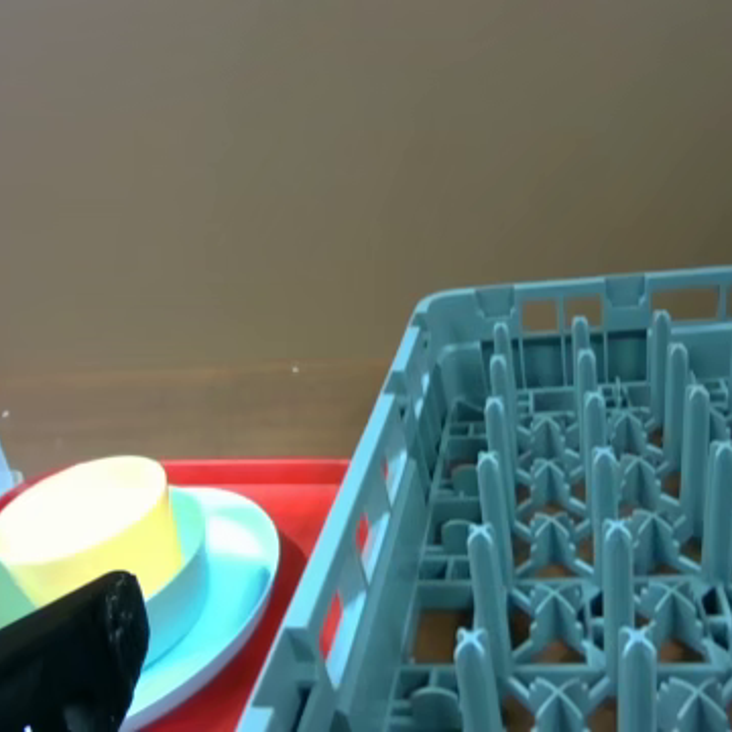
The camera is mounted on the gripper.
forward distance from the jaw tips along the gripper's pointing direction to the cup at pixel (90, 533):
15.5 cm.
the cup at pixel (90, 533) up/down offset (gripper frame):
11.4 cm down.
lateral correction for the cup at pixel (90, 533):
16.1 cm left.
